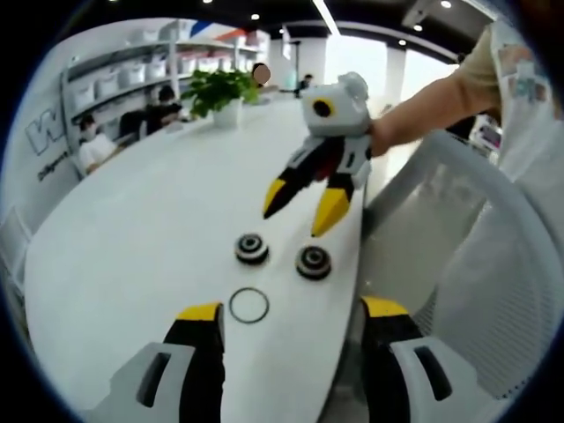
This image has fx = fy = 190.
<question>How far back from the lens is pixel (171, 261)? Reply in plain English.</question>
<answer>Looks like 22.4 centimetres.</answer>
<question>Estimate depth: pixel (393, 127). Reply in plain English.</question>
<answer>22.0 centimetres from the camera.</answer>
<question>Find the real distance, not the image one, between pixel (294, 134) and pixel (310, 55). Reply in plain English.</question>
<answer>They're about 466.1 centimetres apart.</answer>
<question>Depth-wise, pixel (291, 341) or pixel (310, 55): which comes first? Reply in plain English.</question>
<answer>Pixel (291, 341), it seems.</answer>
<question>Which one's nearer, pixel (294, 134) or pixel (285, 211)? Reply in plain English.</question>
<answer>The nearer one is pixel (285, 211).</answer>
